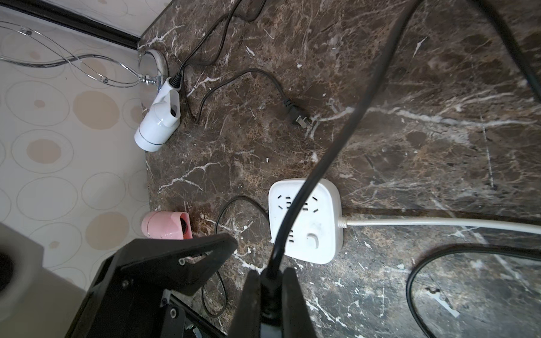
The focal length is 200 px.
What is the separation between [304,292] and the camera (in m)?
0.30

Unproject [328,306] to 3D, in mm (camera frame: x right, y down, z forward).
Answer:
(79, 174, 276)

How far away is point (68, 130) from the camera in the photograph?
1.791ft

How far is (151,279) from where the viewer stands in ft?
0.51

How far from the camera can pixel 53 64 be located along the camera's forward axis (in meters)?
0.53

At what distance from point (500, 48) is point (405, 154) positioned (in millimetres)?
103

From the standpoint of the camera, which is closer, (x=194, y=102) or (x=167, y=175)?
(x=194, y=102)

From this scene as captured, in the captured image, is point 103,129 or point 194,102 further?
point 103,129

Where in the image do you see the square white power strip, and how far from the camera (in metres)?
(321,223), 0.240 metres

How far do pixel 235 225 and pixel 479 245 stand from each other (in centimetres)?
33.0

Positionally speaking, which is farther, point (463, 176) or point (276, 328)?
point (463, 176)

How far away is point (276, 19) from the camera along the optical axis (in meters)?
0.30

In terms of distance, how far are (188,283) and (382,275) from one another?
0.21 m

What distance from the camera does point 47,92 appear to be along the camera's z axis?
1.695 feet

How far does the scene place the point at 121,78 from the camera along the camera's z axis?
0.64 m

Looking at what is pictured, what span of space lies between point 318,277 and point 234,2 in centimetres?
43.7

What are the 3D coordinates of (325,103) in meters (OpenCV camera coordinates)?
(0.072, -0.079, 0.258)

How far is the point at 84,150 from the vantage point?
57.1 cm
